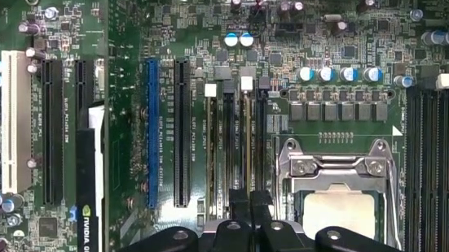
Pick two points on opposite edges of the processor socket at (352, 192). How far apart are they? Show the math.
Real span ≈ 7.4 cm
Endpoints: (276, 192), (397, 193)
Span in pixels = √((397 − 276)² + (193 − 192)²) = 121 px
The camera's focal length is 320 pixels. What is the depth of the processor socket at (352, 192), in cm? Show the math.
Depth = focal length × real span / span in pixels = 320 × 7.4 / 121 = 19.6 cm
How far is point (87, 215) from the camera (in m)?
0.134
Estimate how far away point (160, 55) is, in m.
0.203
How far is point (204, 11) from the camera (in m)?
0.202
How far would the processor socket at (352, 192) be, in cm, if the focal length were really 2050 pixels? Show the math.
Depth = focal length × real span / span in pixels = 2050 × 7.4 / 121 = 125.4 cm
